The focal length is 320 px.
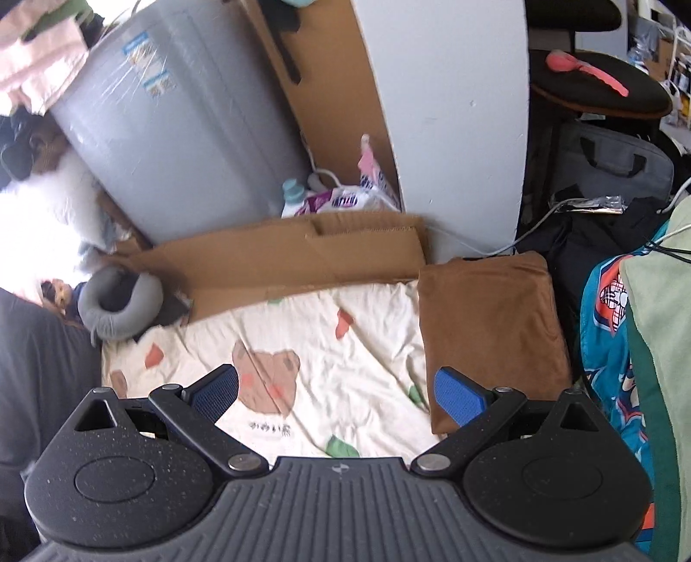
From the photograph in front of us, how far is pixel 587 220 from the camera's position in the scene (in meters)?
0.545

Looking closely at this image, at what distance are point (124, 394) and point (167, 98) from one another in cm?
80.9

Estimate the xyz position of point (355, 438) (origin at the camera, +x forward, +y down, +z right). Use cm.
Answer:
(57.2, 28.6, 2.8)

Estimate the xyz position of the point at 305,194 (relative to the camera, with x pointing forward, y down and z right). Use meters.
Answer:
(0.738, -0.229, -0.083)

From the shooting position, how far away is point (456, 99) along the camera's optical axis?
39.8 cm

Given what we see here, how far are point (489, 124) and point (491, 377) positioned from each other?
41.0 cm

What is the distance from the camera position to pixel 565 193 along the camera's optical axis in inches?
24.64

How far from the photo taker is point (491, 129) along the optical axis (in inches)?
16.79

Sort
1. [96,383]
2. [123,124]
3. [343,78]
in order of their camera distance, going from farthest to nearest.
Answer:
1. [96,383]
2. [343,78]
3. [123,124]

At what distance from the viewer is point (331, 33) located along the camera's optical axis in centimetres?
56.0

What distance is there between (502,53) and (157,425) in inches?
20.96

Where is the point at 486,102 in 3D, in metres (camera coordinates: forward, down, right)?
(0.391, -0.287, 0.222)

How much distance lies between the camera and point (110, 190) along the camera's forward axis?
0.697 m

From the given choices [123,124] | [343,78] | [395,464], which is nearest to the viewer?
[395,464]

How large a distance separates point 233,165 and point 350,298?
409mm

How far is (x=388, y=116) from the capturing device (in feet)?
1.438

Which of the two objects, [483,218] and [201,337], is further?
[201,337]

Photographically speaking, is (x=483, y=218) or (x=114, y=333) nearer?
(x=483, y=218)

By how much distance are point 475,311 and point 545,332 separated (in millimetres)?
142

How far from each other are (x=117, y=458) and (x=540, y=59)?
82.0 cm

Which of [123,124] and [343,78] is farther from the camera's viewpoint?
[343,78]

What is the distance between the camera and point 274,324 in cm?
78.4

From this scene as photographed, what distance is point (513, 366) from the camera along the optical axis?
0.470 m
